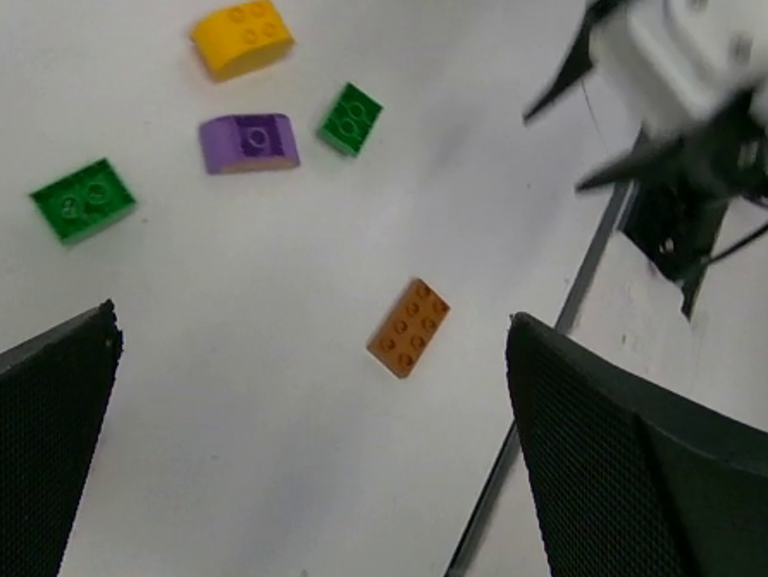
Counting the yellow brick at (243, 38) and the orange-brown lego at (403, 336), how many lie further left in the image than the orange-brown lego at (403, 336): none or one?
one
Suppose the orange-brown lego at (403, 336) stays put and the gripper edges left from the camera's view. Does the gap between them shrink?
no
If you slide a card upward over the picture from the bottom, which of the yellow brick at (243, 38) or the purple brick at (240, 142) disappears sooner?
the purple brick
